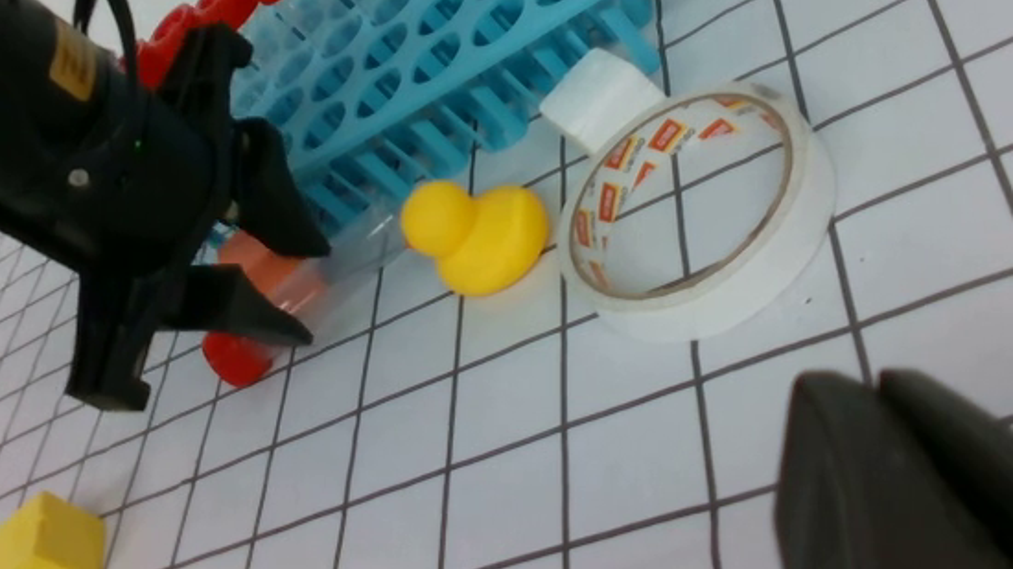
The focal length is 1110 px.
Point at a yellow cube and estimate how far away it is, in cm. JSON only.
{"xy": [48, 536], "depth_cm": 42.7}
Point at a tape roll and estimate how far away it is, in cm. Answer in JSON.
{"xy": [704, 304], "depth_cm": 30.8}
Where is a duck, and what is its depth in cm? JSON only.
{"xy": [483, 240], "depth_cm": 36.8}
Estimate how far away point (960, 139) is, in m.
0.300
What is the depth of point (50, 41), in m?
0.320
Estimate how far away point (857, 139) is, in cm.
32.3
